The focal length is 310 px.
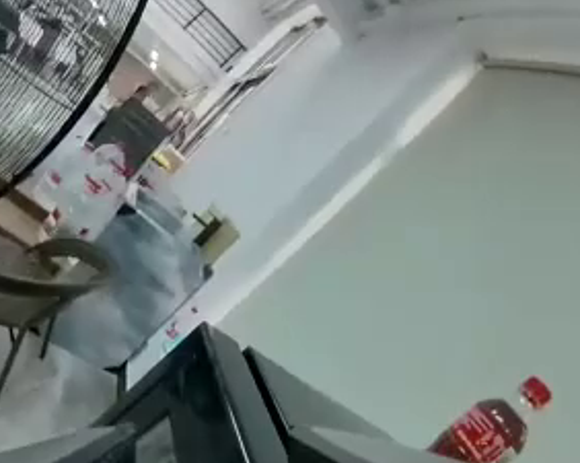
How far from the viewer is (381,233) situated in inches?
51.09

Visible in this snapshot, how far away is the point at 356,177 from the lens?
59.71 inches

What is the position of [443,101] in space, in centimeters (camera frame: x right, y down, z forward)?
(79.9, -66.8, 156.8)

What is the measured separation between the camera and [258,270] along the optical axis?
1.480 metres

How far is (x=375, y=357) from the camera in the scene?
960mm

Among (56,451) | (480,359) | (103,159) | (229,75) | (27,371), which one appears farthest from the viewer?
(229,75)

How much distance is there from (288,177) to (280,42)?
5887mm

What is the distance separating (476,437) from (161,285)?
1324mm

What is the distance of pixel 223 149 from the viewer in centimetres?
273.8

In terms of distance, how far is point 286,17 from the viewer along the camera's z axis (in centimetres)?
651.3

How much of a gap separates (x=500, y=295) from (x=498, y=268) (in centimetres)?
9.2

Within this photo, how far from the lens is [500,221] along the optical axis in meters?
1.003

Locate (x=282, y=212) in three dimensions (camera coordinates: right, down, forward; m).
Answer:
(-0.031, -0.085, 1.438)

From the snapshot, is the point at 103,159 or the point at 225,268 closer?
the point at 225,268

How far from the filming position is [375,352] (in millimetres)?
971

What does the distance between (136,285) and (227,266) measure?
0.431 metres

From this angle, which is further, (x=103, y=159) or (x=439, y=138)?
(x=103, y=159)

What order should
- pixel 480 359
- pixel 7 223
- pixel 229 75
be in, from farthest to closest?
pixel 229 75 > pixel 7 223 > pixel 480 359

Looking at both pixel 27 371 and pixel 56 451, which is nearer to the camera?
pixel 56 451

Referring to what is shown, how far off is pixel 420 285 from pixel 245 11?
726.7 cm

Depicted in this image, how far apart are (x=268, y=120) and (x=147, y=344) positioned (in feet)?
6.093

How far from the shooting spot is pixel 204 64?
618.3 centimetres

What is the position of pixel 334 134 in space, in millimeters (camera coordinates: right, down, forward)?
(227, -483, 1589)
